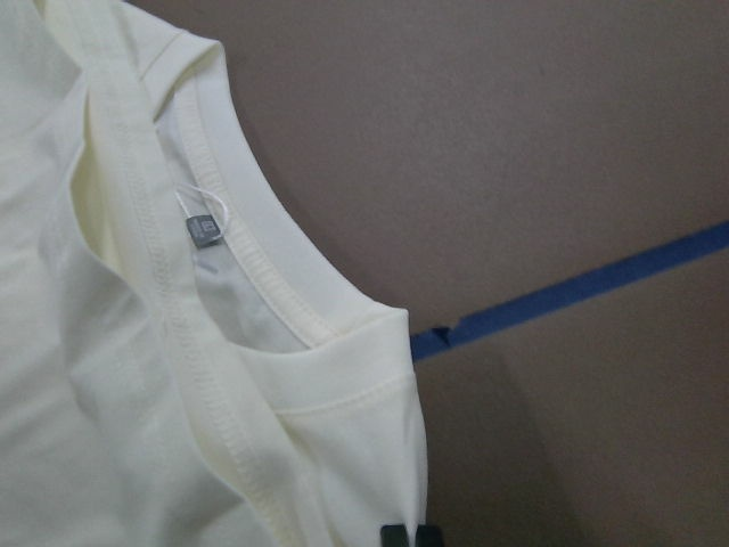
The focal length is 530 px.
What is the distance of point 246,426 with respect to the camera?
17.6cm

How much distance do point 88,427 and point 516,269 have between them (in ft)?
0.569

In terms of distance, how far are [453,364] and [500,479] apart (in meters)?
0.043

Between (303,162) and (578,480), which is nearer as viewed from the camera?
(578,480)

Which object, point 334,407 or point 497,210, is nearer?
point 334,407

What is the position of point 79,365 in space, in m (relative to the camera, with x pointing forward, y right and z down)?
(0.199, -0.108, 0.035)

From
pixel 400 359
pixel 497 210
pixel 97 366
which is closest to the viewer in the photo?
pixel 400 359

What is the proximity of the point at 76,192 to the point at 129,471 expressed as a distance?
11.5 centimetres

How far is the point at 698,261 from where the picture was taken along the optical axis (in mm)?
201

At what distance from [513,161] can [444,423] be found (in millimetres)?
113

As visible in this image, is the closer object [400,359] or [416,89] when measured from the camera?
[400,359]

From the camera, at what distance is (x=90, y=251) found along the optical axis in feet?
0.658

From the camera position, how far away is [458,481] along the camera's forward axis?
7.22 inches

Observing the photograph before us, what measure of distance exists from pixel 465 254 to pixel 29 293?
181mm

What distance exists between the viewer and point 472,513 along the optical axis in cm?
18.0

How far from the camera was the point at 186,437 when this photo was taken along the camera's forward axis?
175 millimetres

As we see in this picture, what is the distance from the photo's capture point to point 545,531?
176mm

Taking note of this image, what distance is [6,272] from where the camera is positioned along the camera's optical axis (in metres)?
0.223

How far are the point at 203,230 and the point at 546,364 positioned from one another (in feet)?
0.475

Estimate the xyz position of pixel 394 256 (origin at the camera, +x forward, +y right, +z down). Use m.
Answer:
(0.216, 0.012, -0.006)

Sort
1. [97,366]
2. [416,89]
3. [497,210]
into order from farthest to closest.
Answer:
[416,89] → [497,210] → [97,366]

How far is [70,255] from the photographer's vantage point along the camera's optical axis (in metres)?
0.205

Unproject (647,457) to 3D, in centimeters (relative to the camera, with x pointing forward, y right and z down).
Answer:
(18.0, 9.6, 6.4)
